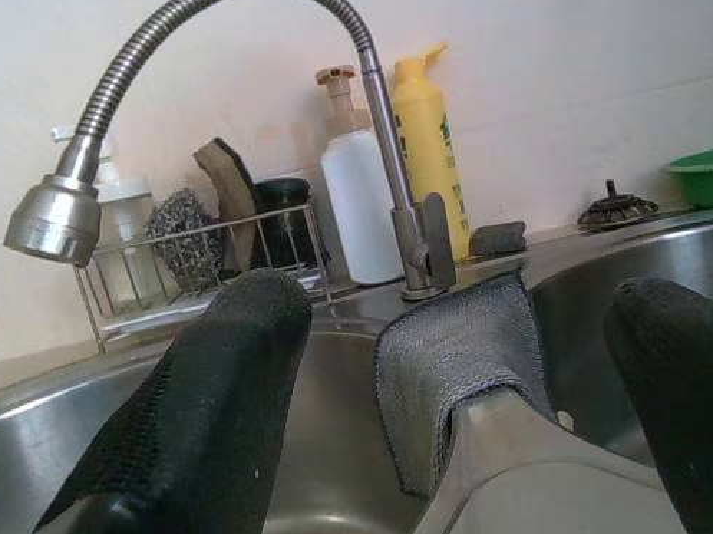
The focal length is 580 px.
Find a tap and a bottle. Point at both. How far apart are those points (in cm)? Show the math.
Tap: pixel (52, 226), depth ≈ 29.5 cm
Bottle: pixel (352, 158), depth ≈ 50.1 cm
Difference in the image plane ≈ 14.2 cm
Depth difference = 50.1 - 29.5 = 20.6 cm
Total distance = sqrt(difference in the image plane^2 + depth difference^2) = sqrt(14.2^2 + 20.6^2) = 25.0 cm
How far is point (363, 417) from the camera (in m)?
0.44
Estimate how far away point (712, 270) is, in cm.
50.0
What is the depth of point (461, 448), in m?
0.25
